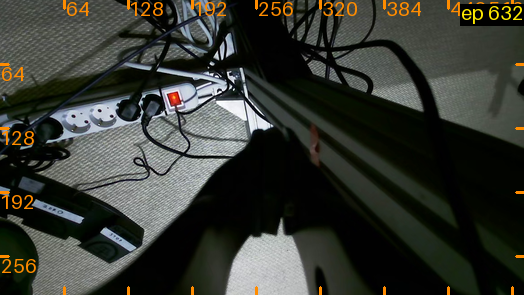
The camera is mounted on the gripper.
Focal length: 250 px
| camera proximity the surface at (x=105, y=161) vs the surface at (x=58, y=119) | surface at (x=58, y=119) |
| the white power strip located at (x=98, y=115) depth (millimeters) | 437 |
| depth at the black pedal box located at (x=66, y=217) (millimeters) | 495 |
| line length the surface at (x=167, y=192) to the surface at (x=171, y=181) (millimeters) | 31 |
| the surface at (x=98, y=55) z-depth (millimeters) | 436 |
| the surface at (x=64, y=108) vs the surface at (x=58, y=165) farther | surface at (x=58, y=165) |
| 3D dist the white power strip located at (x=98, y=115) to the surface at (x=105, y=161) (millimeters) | 119 |
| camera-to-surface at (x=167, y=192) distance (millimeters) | 572 |
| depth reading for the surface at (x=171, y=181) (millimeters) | 564 |
